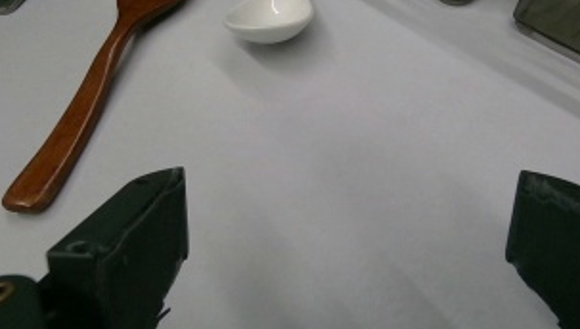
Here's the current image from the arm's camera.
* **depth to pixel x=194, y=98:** 18.9 cm
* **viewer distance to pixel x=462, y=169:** 14.9 cm
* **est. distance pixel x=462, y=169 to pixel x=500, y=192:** 1.5 cm
